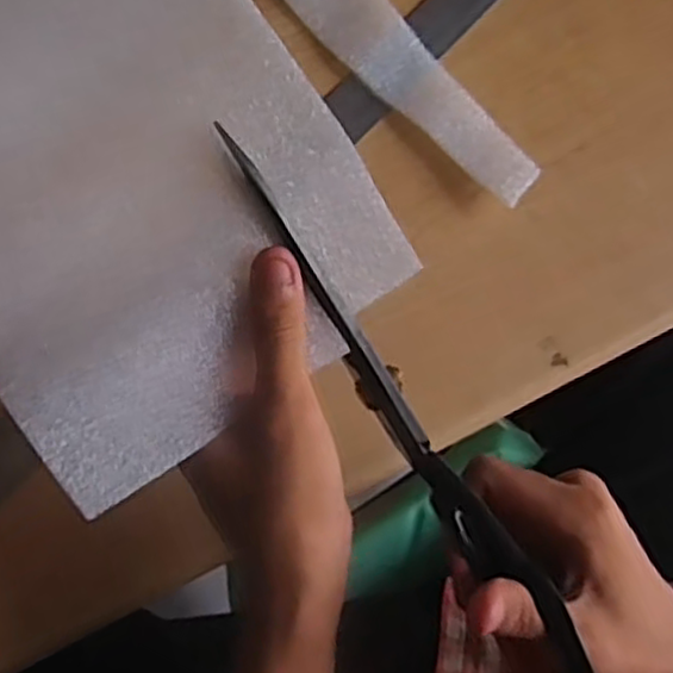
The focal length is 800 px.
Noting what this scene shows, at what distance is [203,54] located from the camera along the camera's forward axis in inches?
10.70

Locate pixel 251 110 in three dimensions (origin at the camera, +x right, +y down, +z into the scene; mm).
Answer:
(-31, -82, 278)

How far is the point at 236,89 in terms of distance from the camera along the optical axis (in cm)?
27.5

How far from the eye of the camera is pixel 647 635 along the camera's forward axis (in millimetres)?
309

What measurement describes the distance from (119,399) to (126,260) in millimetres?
50

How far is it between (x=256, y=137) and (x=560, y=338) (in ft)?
0.659

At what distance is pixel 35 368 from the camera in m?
0.276

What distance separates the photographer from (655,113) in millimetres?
419

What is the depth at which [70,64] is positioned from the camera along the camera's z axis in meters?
0.278

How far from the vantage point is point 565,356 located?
0.408 m

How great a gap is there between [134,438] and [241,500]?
0.144ft

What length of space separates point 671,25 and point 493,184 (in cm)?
13.6

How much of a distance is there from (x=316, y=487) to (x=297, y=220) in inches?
3.76

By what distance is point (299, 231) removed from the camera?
301 millimetres

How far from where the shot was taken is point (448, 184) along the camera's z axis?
414mm

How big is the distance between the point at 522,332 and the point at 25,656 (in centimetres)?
28.3

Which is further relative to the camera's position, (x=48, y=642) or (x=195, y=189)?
(x=48, y=642)

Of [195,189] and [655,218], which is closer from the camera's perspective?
[195,189]

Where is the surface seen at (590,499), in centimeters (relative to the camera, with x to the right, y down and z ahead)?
(9.4, 5.8, 32.1)

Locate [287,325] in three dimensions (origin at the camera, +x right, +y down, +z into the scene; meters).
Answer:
(-0.018, -0.005, 0.284)
